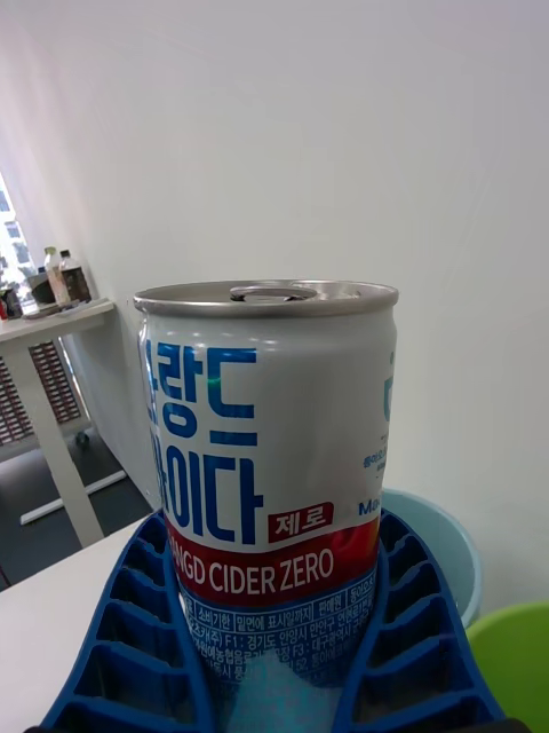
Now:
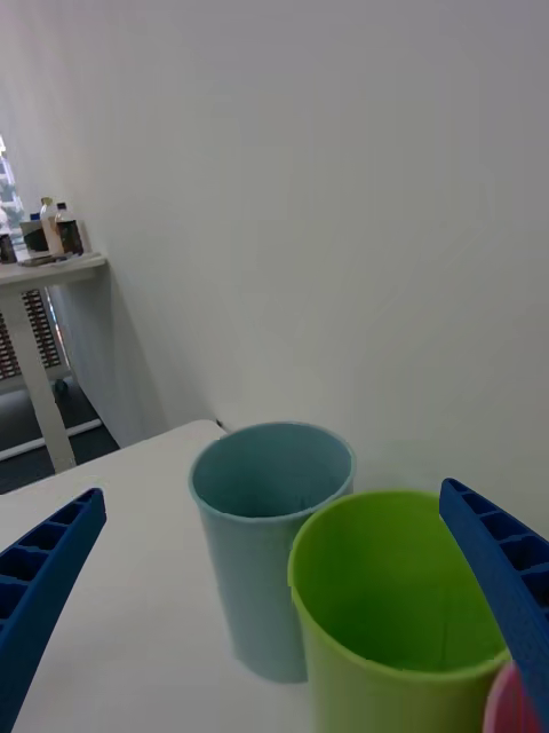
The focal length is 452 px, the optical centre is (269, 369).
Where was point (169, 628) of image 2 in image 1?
out of view
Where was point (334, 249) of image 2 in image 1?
[386, 251]
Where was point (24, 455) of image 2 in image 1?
[48, 515]
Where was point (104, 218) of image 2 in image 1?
[108, 259]
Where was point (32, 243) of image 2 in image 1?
[40, 295]
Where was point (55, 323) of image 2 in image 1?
[72, 374]
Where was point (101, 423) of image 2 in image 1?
[125, 474]
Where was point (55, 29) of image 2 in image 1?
[45, 73]
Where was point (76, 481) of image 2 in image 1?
[90, 561]
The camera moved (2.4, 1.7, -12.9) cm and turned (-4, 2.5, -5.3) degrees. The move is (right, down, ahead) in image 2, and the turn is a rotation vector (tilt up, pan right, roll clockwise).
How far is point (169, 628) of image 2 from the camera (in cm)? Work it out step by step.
Match in image 1: out of view, so can't triangulate
Estimated depth ≈ 54.0 cm
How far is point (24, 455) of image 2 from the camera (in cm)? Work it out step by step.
Match in image 1: (48, 515)
Lens distortion: small
With the camera's turn undone = (48, 515) rotated by (4, -2.5, 5.3) degrees = (16, 462)
Disparity in x = 16 − 24 = -8 px, too small to triangulate
Estimated depth ≈ 267.8 cm
